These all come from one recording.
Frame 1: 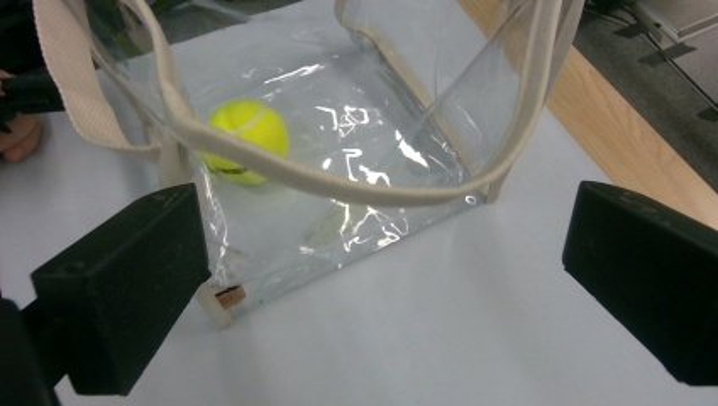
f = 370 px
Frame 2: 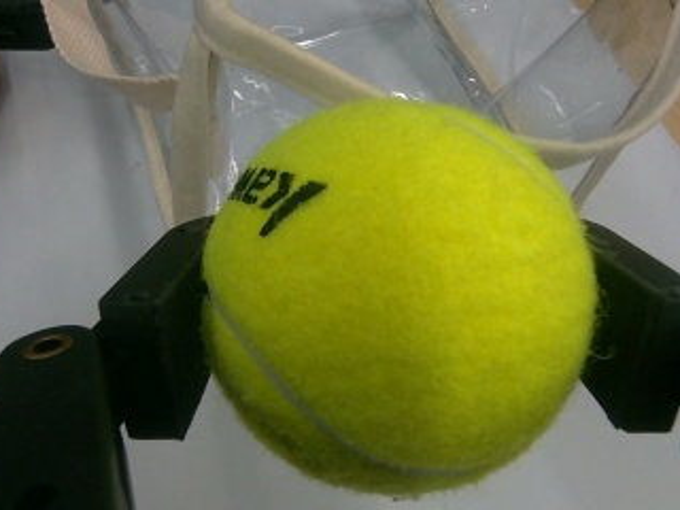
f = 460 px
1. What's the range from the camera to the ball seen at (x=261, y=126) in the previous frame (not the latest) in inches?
Around 10.9 in.
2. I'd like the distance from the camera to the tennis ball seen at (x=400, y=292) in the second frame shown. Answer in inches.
It's roughly 2.3 in from the lens.
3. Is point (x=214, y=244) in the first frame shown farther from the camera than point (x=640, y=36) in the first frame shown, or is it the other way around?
The farther one is point (x=640, y=36) in the first frame shown.
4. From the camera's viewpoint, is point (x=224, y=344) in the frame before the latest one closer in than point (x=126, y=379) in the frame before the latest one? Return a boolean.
False
